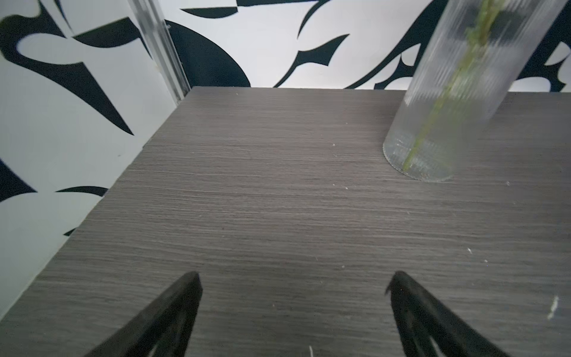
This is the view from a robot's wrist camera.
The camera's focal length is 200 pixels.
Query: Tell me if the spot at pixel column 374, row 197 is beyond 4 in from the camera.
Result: yep
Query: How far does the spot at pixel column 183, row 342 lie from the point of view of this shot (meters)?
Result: I'd estimate 0.084 m.
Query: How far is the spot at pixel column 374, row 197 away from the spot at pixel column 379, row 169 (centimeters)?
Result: Just about 4.4 cm.
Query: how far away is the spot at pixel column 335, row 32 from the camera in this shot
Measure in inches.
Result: Estimated at 14.4 in.
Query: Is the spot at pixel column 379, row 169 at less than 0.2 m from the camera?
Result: nope
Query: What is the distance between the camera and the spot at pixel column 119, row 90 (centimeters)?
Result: 31.8 cm from the camera.
